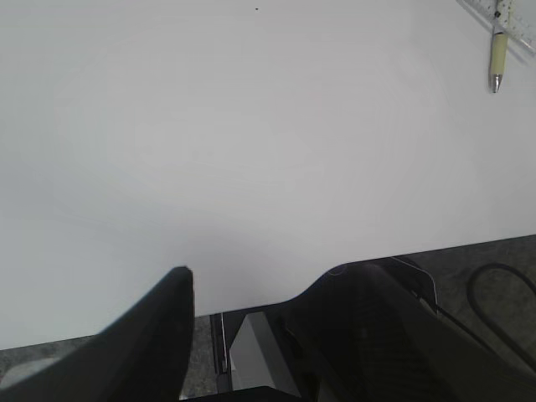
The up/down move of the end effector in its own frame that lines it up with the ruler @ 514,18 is 0.080 m up.
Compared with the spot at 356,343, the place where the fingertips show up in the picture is higher.
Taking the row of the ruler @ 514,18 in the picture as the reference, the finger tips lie below it.
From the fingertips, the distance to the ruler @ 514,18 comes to 0.393 m.
